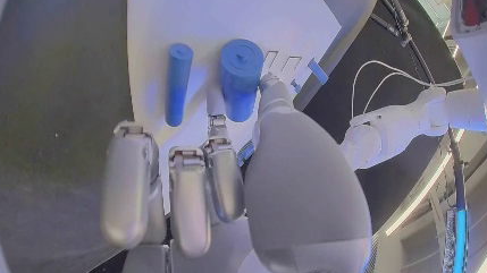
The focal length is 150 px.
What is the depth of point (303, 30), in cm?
17.8
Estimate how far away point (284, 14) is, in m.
0.131
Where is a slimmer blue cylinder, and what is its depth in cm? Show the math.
Position in the image: (177, 82)
Opposite edges: (176, 126), (181, 44)
Apparent size = √((181 − 176)² + (126 − 44)²) = 82 px
True size ≈ 4.9 cm
Distance from the camera = focal length × true size ÷ apparent size = 150 × 4.9 ÷ 82 = 9.0 cm
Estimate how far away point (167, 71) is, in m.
0.081
